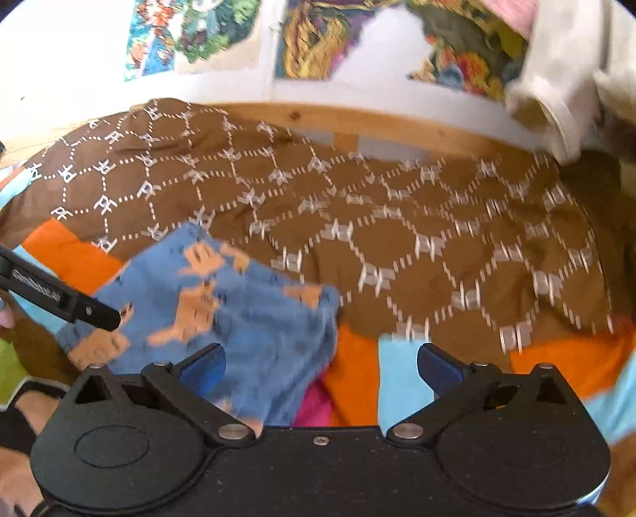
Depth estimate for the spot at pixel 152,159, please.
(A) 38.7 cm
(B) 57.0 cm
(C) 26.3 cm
A
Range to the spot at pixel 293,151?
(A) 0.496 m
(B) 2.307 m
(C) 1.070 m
A
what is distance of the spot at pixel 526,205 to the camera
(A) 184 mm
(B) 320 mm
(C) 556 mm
B
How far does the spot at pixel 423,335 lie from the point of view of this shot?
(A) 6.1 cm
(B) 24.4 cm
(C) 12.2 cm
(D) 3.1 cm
B
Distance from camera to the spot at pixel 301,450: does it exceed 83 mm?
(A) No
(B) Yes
A
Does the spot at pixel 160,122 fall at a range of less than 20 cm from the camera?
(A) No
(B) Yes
A
